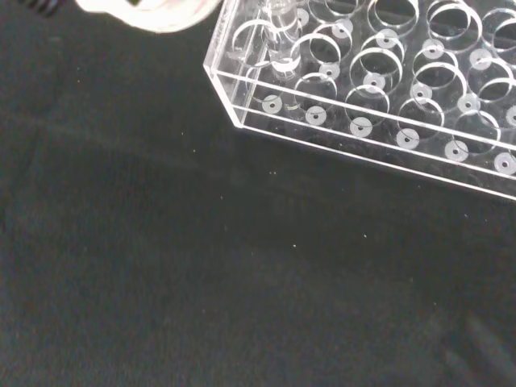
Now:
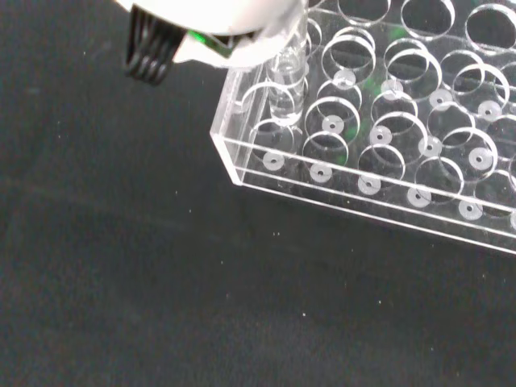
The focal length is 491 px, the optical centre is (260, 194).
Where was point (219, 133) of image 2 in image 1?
[212, 66]
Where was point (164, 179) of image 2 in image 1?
[172, 121]
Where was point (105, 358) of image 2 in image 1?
[115, 279]
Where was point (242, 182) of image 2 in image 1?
[242, 125]
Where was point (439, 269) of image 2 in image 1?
[423, 208]
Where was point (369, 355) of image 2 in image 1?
[353, 284]
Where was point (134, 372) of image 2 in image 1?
[140, 292]
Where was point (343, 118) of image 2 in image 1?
[338, 65]
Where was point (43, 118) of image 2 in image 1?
[64, 64]
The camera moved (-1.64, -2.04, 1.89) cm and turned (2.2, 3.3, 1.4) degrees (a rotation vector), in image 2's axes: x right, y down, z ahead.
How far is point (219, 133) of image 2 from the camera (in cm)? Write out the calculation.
In image 1: (212, 66)
Lens distortion: small
With the camera's turn undone = (212, 66) rotated by (-2.2, -3.3, -1.4) degrees = (181, 87)
Parallax in y = 87 - 133 = -46 px
Pixels from centre = 87 - 194 = -107 px
Depth = (focal length * move down - pixels from centre * move ahead) / parallax = (491 * (-2.04) - (-107) * 1.89) / (-46) = (-1001.64 - (-202.23)) / (-46) = -799.41 / (-46) = 17.4 cm
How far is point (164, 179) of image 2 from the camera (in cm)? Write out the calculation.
In image 1: (172, 121)
Lens distortion: small
With the camera's turn undone = (172, 121) rotated by (-2.2, -3.3, -1.4) degrees = (141, 142)
Parallax in y = 142 - 179 = -37 px
Pixels from centre = 142 - 194 = -52 px
Depth = (focal length * move down - pixels from centre * move ahead) / parallax = (491 * (-2.04) - (-52) * 1.89) / (-37) = (-1001.64 - (-98.28)) / (-37) = -903.36 / (-37) = 24.4 cm
